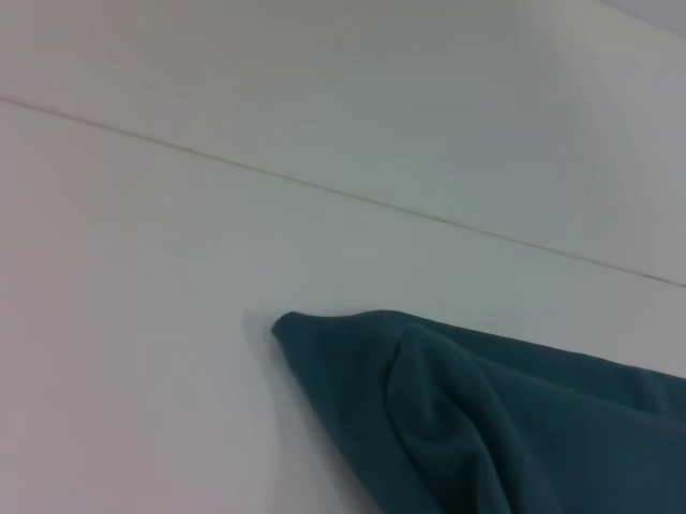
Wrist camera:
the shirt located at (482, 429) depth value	0.25m
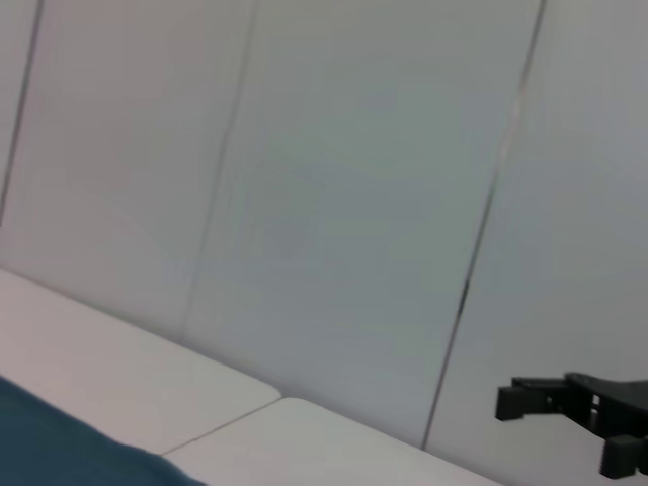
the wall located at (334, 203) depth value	0.84m
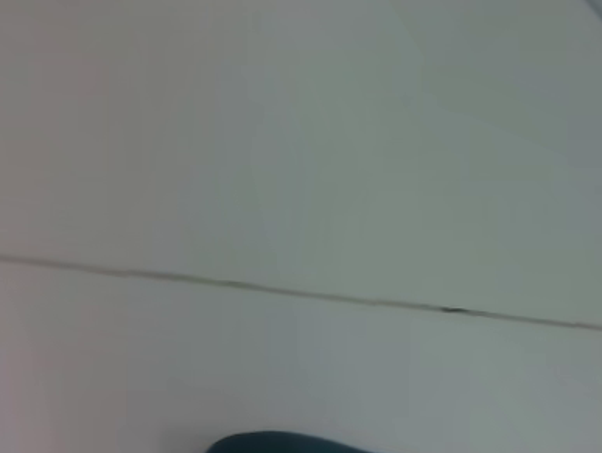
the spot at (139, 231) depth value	0.36m
